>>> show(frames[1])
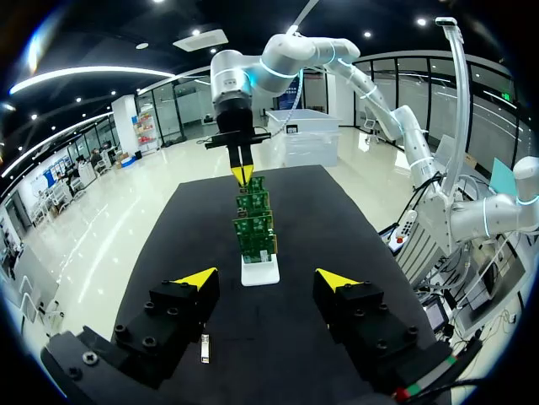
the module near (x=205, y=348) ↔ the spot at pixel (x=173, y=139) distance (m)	6.11
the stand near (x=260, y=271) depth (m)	0.36
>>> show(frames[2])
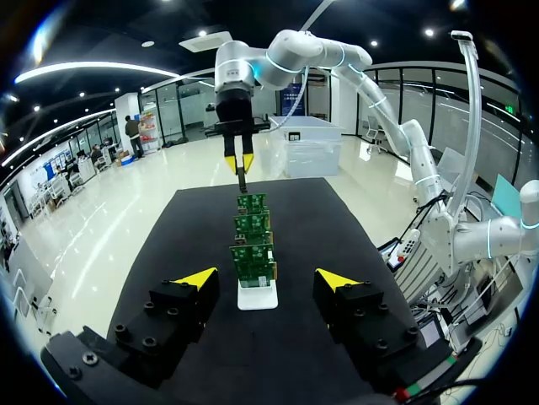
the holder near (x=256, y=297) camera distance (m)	0.32
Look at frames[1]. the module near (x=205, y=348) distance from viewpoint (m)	0.22
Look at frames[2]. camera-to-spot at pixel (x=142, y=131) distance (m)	4.30
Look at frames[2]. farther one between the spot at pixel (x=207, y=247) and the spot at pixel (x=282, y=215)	spot at pixel (x=282, y=215)
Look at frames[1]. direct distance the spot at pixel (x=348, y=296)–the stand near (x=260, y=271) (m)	0.31
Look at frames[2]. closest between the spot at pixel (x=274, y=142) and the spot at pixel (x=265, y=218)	spot at pixel (x=265, y=218)
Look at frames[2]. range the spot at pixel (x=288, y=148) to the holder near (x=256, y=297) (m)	2.25
